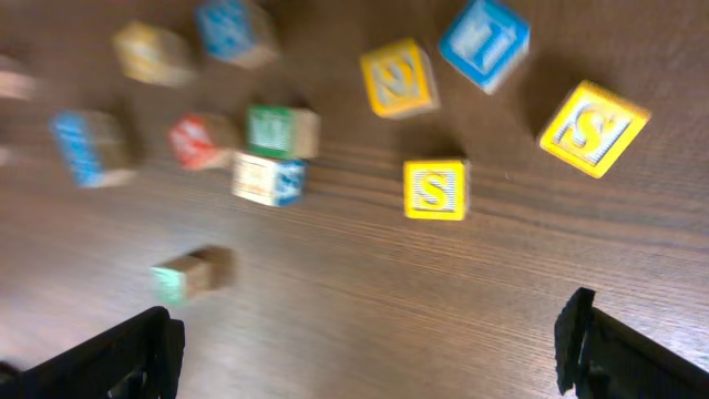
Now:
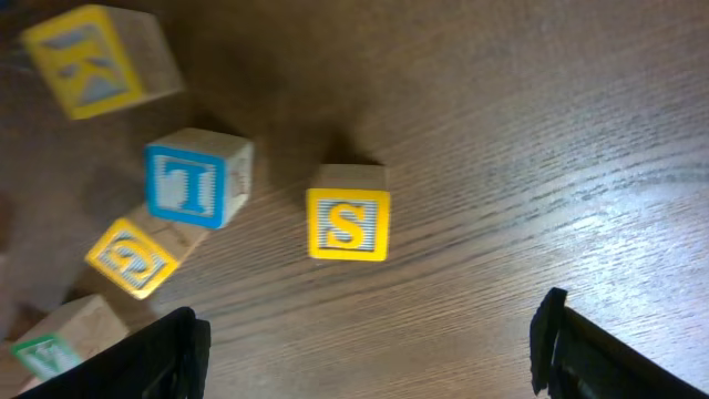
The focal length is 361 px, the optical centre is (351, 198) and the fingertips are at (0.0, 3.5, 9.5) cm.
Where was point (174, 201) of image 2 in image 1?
[466, 50]
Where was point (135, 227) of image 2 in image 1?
[417, 58]
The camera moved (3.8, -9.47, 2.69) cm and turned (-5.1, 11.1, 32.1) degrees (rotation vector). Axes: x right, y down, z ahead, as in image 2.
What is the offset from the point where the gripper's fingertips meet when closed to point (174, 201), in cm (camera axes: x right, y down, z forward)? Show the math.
In image 1: (466, 50)
Lens distortion: small
Without the rotation = (466, 50) rotated by (5.1, -11.1, -32.1) degrees = (293, -5)
Disparity in y = -5 - 201 = -206 px
Pixels from centre = -5 - 198 = -203 px
Depth = (focal length * move down - pixels from centre * move ahead) / disparity = (361 * (-9.47) - (-203) * 2.69) / (-206) = (-3418.67 - (-546.07)) / (-206) = -2872.6 / (-206) = 13.9 cm
Right of the camera = (x - centre x) * depth / focal length = (174 - 351) * 13.9 / 361 = -6.8 cm
Down from the camera = (y - centre y) * depth / focal length = (201 - 198) * 13.9 / 361 = 0.1 cm
Offset = (right, down, depth) - fingertips = (-6.8, 0.1, 13.9) - (0.0, 3.5, 9.5) = (-6.8, -3.4, 4.4) cm
Between the fingers? no
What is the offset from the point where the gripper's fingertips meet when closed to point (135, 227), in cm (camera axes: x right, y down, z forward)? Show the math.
In image 1: (417, 58)
Lens distortion: small
Without the rotation = (417, 58) rotated by (5.1, -11.1, -32.1) degrees = (254, 25)
Disparity in y = 25 - 227 = -202 px
Pixels from centre = 25 - 198 = -173 px
Depth = (focal length * move down - pixels from centre * move ahead) / disparity = (361 * (-9.47) - (-173) * 2.69) / (-202) = (-3418.67 - (-465.37)) / (-202) = -2953.3 / (-202) = 14.6 cm
Right of the camera = (x - centre x) * depth / focal length = (135 - 351) * 14.6 / 361 = -8.7 cm
Down from the camera = (y - centre y) * depth / focal length = (227 - 198) * 14.6 / 361 = 1.2 cm
Offset = (right, down, depth) - fingertips = (-8.7, 1.2, 14.6) - (0.0, 3.5, 9.5) = (-8.7, -2.3, 5.1) cm
Between the fingers? no
